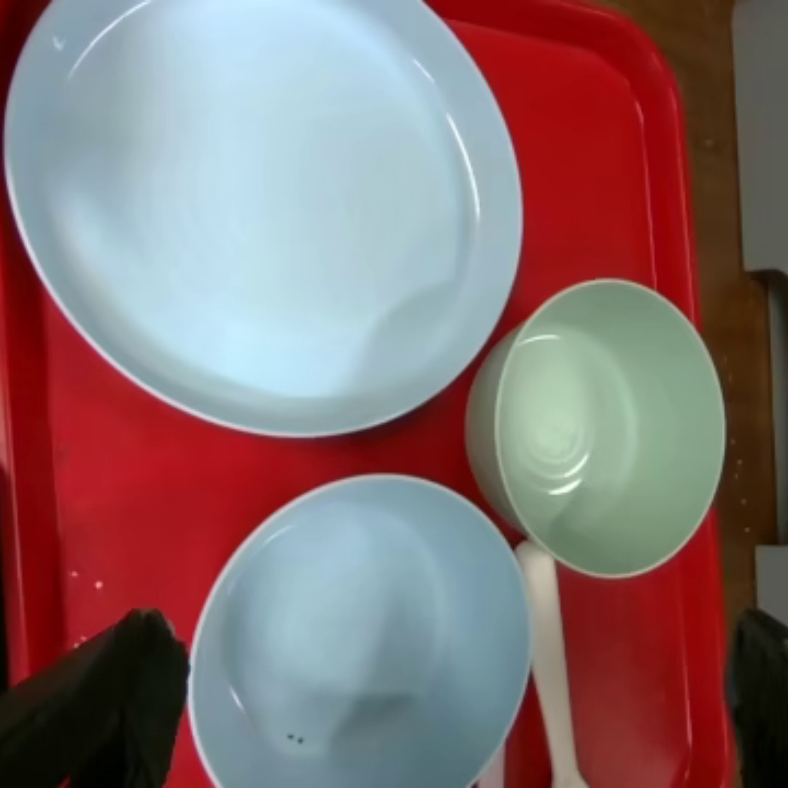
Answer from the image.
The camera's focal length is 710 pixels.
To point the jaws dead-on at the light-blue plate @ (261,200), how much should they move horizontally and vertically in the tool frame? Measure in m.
Move the gripper 0.072 meters to the left and 0.022 meters up.
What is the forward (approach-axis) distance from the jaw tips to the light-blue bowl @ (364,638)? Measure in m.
Roughly 0.134 meters ahead of the tips.
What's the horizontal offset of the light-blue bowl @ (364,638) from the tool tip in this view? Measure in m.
Estimate: 0.035 meters to the left.
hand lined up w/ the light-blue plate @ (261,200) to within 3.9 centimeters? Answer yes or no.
No
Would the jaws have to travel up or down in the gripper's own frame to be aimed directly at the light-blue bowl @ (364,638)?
To aim directly at the light-blue bowl @ (364,638), the end effector must shift, in its own frame, down.
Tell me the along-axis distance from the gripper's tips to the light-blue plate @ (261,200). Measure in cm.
I'd say 19.8 centimeters.
